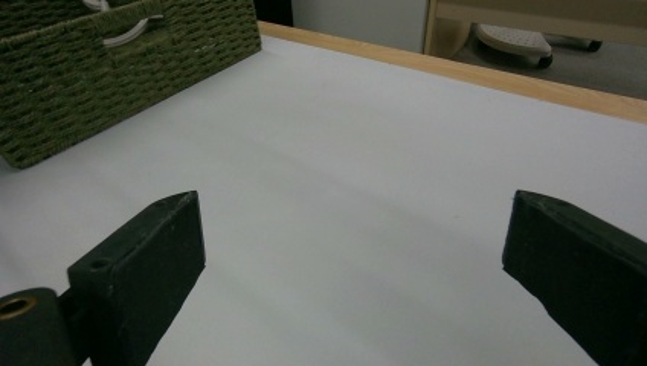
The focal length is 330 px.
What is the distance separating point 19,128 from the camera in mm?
353

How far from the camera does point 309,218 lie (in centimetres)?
28.5

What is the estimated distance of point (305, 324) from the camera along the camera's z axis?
220 millimetres

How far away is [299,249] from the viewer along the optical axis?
264 mm

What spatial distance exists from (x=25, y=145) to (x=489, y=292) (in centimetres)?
47.4

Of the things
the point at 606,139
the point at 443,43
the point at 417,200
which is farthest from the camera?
the point at 443,43

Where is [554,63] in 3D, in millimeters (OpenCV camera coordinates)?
(1141, -589, 1620)

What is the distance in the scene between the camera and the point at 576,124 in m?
0.345

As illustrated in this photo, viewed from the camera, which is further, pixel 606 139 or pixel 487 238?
pixel 606 139

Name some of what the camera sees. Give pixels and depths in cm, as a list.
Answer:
- basket (115, 78): 40.2 cm

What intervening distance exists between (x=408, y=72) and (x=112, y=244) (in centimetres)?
45.3

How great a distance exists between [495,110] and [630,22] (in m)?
1.112

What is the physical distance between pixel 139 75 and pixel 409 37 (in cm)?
132.6

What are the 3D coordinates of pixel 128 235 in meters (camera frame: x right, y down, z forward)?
(-0.042, 0.012, 0.072)

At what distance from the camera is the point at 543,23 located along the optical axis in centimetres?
117.7

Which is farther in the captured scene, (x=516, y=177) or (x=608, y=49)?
(x=608, y=49)

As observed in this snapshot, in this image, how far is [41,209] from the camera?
321mm

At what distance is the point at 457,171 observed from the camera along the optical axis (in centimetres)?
31.1
